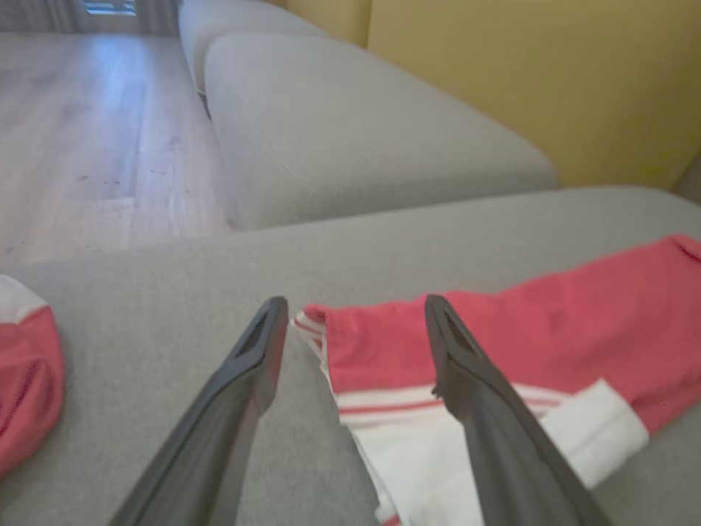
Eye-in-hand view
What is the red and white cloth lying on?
The red and white cloth is lying on a grey upholstered surface.

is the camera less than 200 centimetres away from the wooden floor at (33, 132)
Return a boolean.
true

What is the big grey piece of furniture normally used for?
It looks like a sofa, which is normally used for sitting or lounging on.

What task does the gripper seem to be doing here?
Probably picking up or handling fabric

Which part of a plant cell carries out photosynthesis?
The chloroplast

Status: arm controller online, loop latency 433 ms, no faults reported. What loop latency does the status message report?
433 ms

